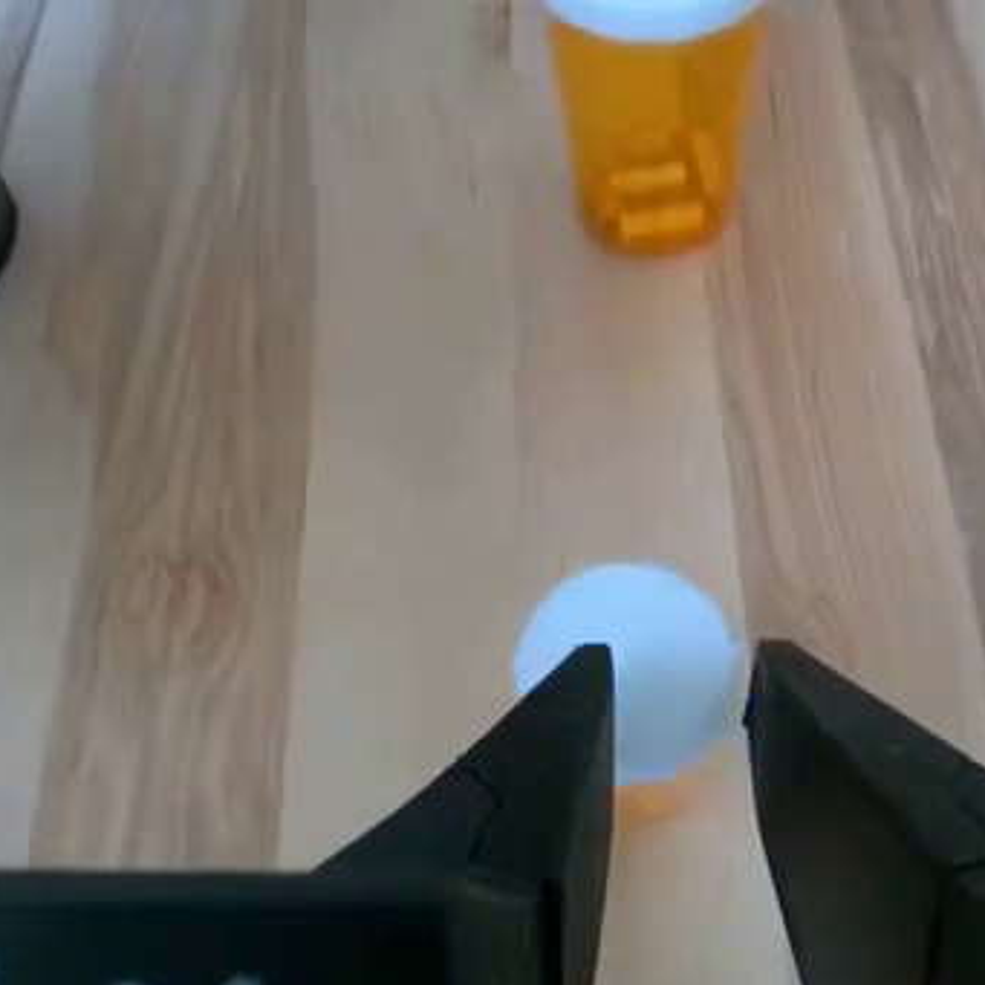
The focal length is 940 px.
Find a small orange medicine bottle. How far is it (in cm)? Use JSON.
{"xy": [651, 56], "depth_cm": 16.5}
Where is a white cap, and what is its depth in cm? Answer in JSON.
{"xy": [625, 605], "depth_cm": 11.1}
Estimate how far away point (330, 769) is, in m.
0.172
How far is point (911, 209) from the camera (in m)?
0.217
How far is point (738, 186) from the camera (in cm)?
22.3
